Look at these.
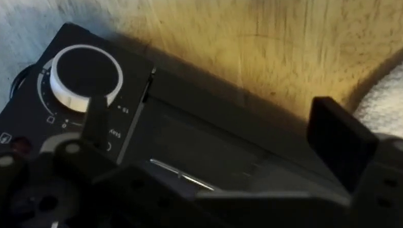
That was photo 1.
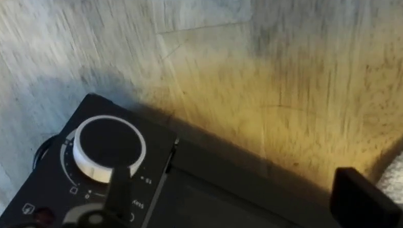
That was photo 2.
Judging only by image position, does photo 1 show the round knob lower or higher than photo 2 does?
Higher.
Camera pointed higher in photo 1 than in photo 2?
No.
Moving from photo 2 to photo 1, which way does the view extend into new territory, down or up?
Down.
